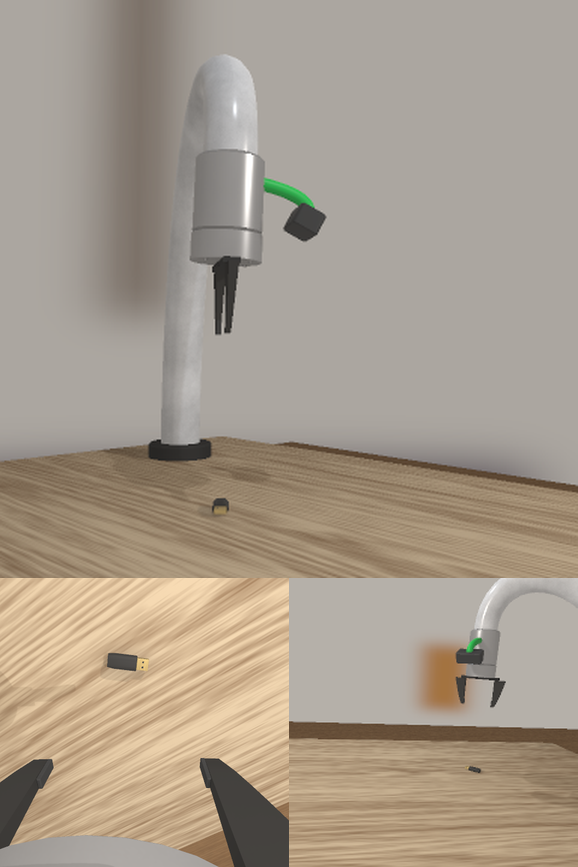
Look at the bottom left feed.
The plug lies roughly 16.5 centimetres from the fingertips.
